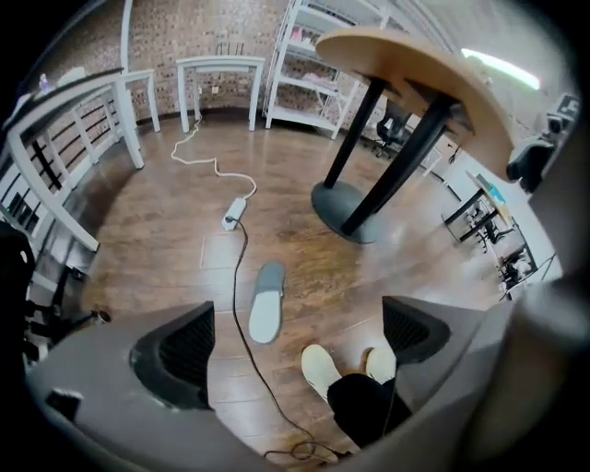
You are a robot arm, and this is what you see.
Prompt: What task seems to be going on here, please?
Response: The gripper appears to be about to pick up the grey slipper lying on the floor.

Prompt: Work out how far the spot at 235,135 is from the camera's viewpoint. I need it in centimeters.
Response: 136.5 cm

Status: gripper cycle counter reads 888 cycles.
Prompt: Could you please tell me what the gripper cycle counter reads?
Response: The gripper cycle counter reads 888 cycles.

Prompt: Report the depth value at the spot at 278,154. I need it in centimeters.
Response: 128.5 cm

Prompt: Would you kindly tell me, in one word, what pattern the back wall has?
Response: Brick

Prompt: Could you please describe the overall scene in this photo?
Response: This is a wide, fisheye-style view of an indoor room with a wood-look floor, seen from between the jaws of a gripper. A table with black legs, white shelving and several other tables stand around the room. A grey slipper, a power strip with its cord and a person's feet are on the floor.

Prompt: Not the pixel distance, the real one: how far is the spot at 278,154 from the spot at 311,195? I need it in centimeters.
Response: 63.7 cm

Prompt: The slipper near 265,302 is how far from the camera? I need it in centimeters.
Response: 53.0 cm

